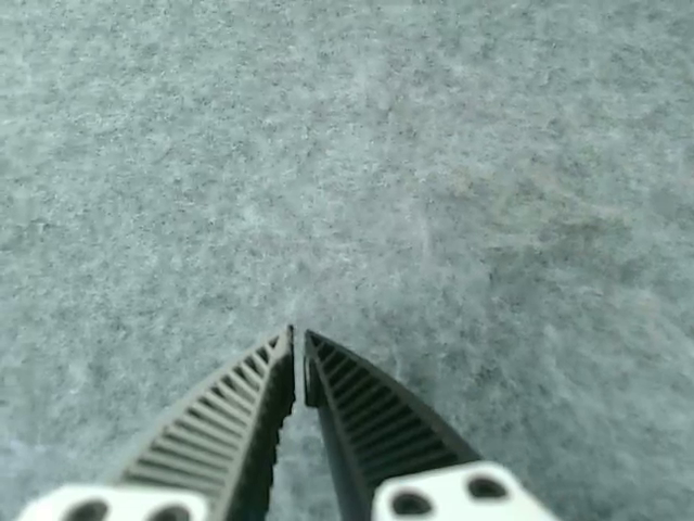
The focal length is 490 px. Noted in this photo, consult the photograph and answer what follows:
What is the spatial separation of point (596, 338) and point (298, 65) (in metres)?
0.144

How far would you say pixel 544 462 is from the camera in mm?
144

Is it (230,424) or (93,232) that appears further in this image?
(93,232)

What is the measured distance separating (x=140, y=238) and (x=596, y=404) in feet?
0.525

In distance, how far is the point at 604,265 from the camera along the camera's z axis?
160 millimetres

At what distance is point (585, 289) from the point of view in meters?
0.158

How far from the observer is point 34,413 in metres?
0.159

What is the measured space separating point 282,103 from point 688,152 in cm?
14.5

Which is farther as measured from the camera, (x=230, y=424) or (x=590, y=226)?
(x=590, y=226)

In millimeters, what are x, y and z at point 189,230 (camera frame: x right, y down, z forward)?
(-56, -12, 175)

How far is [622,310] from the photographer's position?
0.509ft

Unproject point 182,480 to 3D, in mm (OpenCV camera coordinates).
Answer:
(-27, 35, 80)

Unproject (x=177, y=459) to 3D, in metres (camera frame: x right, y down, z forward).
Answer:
(-0.029, 0.033, 0.084)

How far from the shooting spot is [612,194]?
166 mm

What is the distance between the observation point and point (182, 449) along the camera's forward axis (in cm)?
8.6

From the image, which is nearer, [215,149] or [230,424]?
[230,424]

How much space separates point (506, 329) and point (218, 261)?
0.099 metres

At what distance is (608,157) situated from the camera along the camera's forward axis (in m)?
0.170

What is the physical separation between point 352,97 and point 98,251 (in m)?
0.109

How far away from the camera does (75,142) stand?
18.9 centimetres

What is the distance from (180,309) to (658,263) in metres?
0.158
